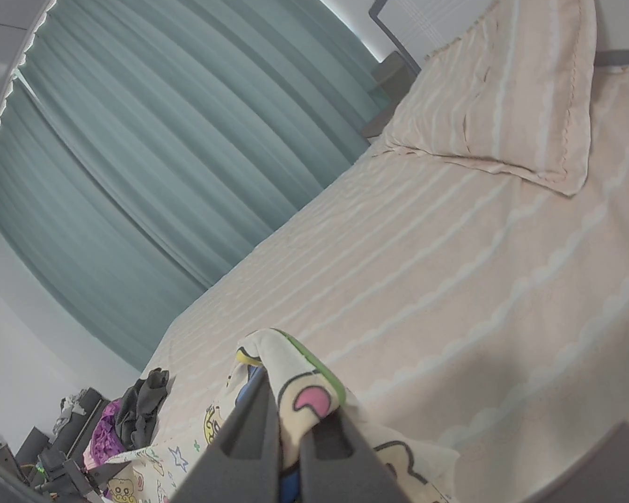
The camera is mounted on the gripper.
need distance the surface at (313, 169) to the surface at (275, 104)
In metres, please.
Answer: approx. 0.416 metres
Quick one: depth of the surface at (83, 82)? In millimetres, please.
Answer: approx. 894 millimetres
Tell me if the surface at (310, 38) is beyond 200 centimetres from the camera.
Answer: no
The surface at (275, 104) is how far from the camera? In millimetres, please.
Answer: approx. 1160 millimetres
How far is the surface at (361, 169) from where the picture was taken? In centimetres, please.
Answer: approx. 85.7 centimetres
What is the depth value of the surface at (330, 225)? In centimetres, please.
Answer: approx. 68.6 centimetres
